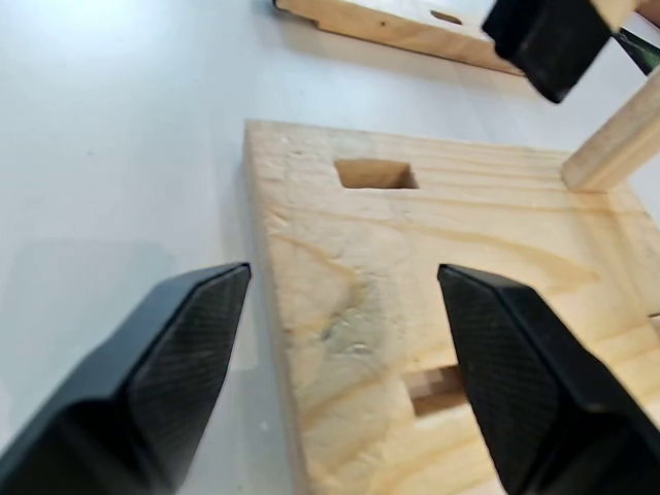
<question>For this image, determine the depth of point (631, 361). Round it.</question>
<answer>~14 centimetres</answer>
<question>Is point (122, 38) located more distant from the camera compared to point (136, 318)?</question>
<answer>Yes</answer>
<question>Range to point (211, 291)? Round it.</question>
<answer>~7 centimetres</answer>
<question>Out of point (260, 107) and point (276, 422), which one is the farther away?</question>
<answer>Point (260, 107)</answer>
